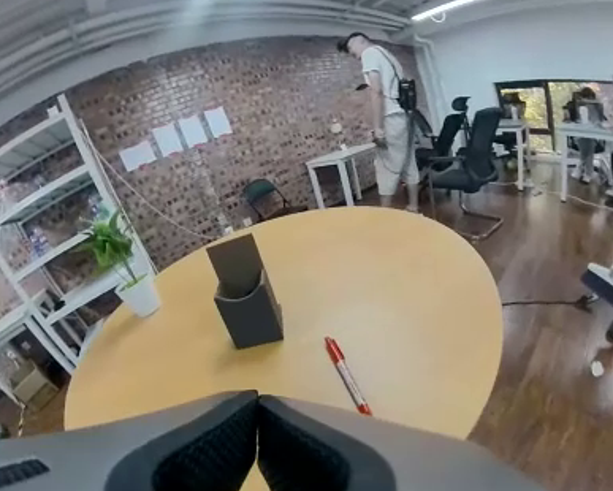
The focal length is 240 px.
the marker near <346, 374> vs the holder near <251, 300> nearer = marker
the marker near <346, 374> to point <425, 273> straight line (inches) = 9
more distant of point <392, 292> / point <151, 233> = point <151, 233>
